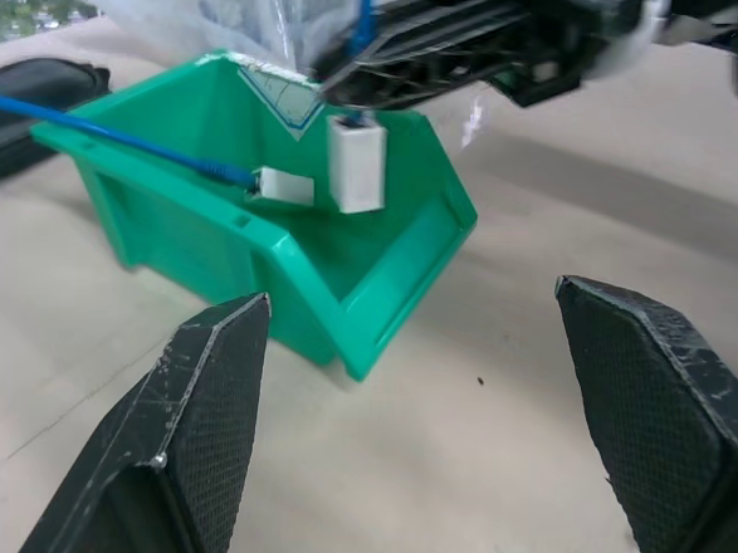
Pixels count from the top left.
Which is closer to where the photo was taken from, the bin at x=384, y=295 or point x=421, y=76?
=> point x=421, y=76
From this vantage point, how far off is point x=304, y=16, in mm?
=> about 306 millimetres
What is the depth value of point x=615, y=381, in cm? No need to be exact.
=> about 8 centimetres
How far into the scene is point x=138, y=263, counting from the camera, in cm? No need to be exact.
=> about 27 centimetres
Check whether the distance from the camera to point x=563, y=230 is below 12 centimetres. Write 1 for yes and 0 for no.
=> 0
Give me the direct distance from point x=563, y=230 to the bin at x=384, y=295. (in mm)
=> about 130 millimetres
